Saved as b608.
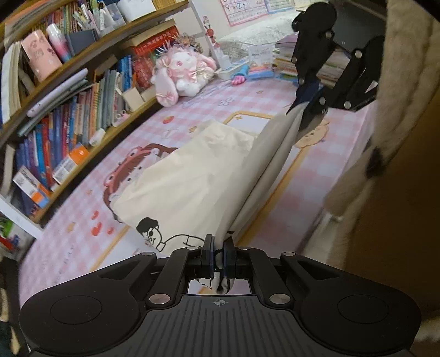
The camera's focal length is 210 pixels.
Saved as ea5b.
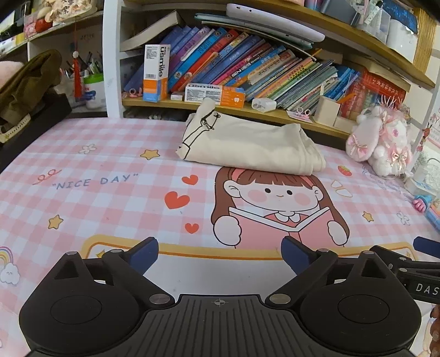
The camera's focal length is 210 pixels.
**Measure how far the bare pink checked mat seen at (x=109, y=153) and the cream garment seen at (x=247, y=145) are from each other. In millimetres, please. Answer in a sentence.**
The distance separating the bare pink checked mat seen at (x=109, y=153) and the cream garment seen at (x=247, y=145) is roughly 246 millimeters.

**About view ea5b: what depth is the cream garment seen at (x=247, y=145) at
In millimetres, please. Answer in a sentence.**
Seen from the camera, the cream garment seen at (x=247, y=145) lies at a depth of 321 millimeters.

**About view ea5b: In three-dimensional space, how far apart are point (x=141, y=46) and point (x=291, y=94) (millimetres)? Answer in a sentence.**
The actual distance between point (x=141, y=46) and point (x=291, y=94) is close to 414 millimeters.

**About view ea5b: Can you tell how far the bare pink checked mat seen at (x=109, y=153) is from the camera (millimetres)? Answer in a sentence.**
The bare pink checked mat seen at (x=109, y=153) appears at a camera distance of 333 millimeters.

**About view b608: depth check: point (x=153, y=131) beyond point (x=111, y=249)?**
Yep.

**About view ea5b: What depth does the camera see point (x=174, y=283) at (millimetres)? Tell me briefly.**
Point (x=174, y=283) lies at roughly 181 millimeters from the camera.

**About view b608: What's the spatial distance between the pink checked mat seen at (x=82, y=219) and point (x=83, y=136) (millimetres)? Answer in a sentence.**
Between the pink checked mat seen at (x=82, y=219) and point (x=83, y=136), the distance is 323 millimeters.

